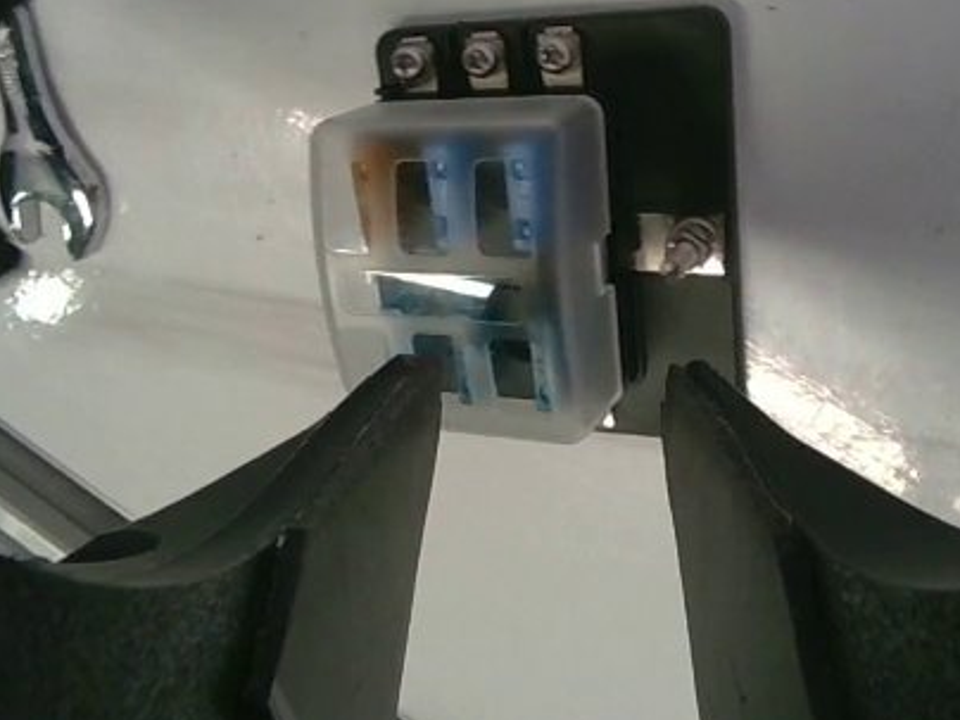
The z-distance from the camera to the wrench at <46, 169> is 23.0 cm.
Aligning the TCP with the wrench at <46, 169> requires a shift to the left.
